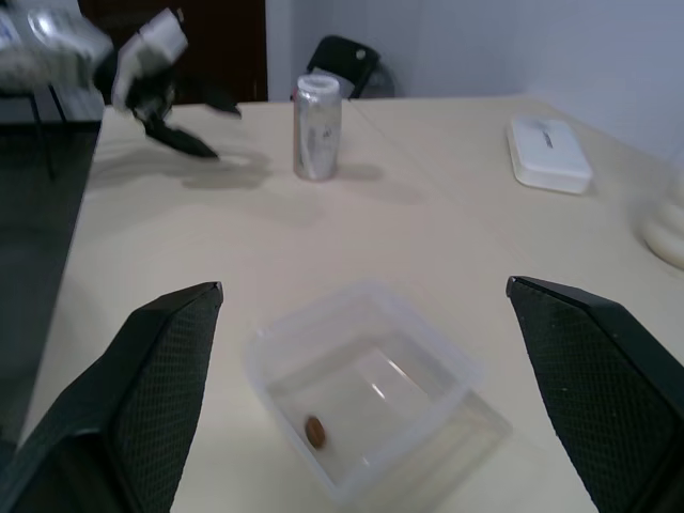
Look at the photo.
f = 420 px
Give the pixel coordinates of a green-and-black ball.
Not in frame
Point to a white case.
<547, 155>
